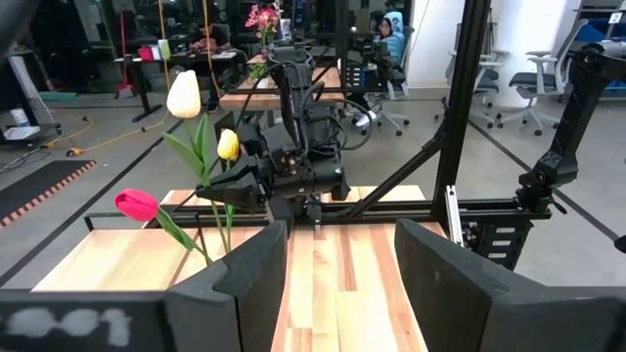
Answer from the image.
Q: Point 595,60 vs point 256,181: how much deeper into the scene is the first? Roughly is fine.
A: 174 millimeters.
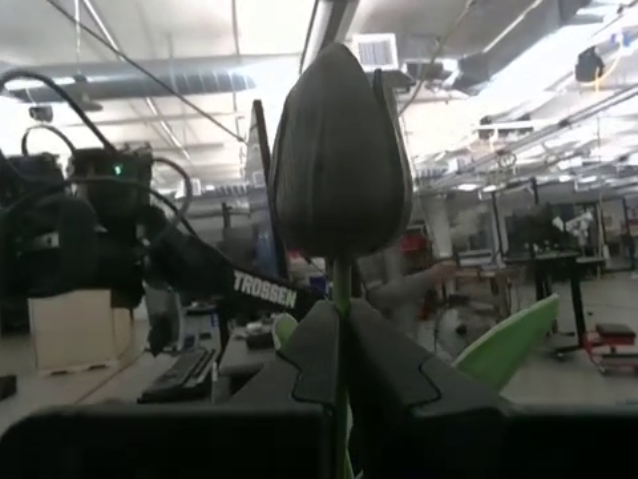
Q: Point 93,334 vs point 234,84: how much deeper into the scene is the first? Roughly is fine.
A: 1373 millimeters.
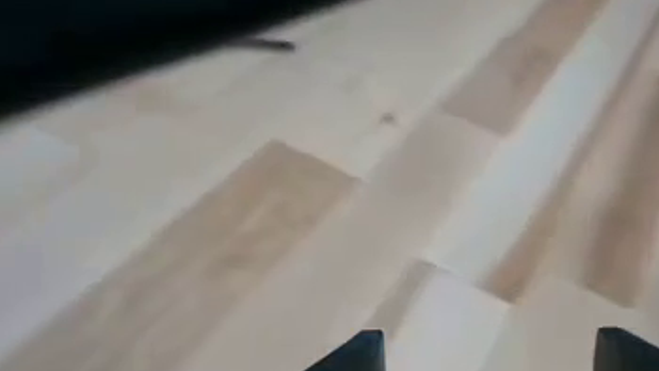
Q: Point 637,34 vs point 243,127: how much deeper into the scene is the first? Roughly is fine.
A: 104 millimeters.
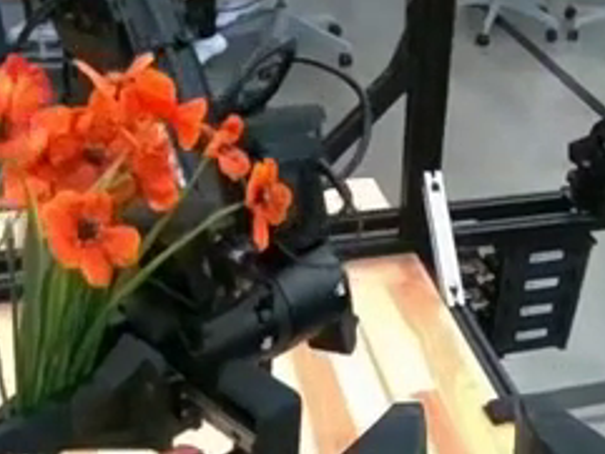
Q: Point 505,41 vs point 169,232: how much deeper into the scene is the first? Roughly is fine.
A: 3623 millimeters.
